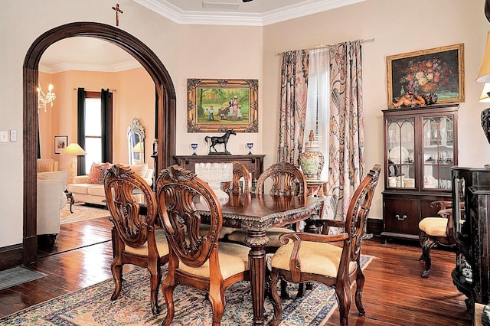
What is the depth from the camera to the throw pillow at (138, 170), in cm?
730.9
